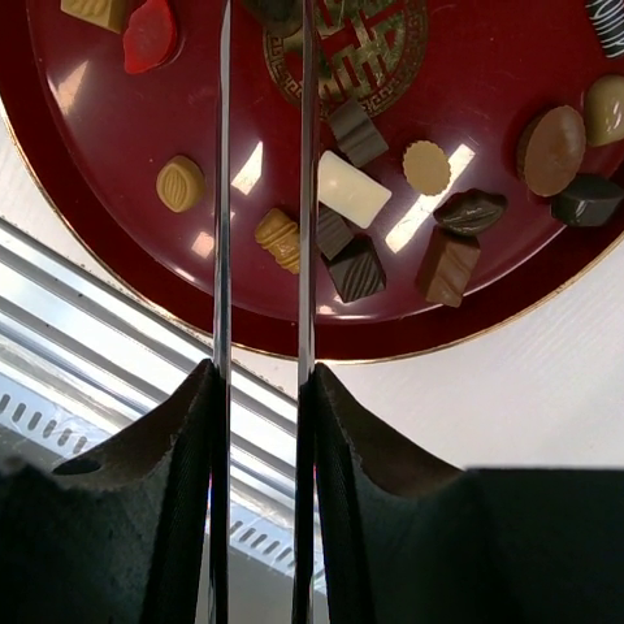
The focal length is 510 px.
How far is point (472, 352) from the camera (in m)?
0.287
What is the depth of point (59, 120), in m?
0.240
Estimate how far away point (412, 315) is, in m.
0.272
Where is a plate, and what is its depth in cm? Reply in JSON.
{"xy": [451, 74], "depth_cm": 22.1}
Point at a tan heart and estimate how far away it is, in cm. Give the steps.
Location: (619, 111)
Opposite edges: (622, 77), (622, 138)
Apparent span = 138 − 77 = 61 px
Real span ≈ 2.5 cm
Depth = focal length × real span / apparent span = 510 × 2.5 / 61 = 20.9 cm
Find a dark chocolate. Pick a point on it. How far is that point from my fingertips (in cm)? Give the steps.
Where the fingertips would meet: pixel (264, 373), depth ≈ 14.9 cm
Dark chocolate: pixel (356, 272), depth ≈ 24.9 cm
Forward = object depth − fingertip depth = 24.9 − 14.9 = 10.0 cm
Right of the fingertips ≈ 4.3 cm
Down from the fingertips ≈ -3.7 cm
Straight-line distance = √(forward² + right² + down²) = √(10.0² + 4.3² + (-3.7)²) = 11.5 cm
